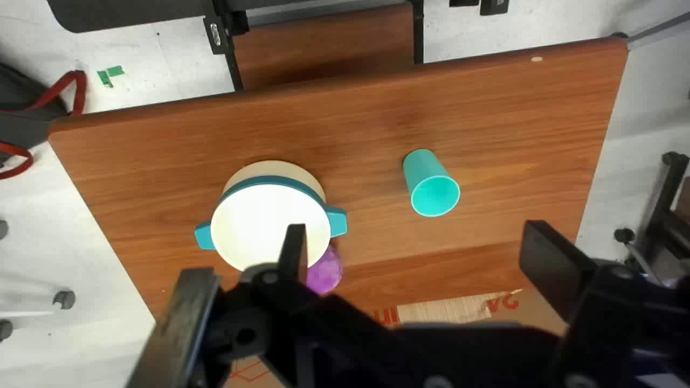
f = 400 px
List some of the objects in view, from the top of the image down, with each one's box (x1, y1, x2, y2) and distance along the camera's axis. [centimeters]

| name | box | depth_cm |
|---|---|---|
| black bag | [0, 63, 67, 163] | 103.6 |
| teal cup | [403, 149, 460, 217] | 41.3 |
| white pot | [195, 161, 347, 271] | 39.9 |
| purple ball | [306, 245, 342, 295] | 46.5 |
| cardboard box | [226, 289, 567, 388] | 58.6 |

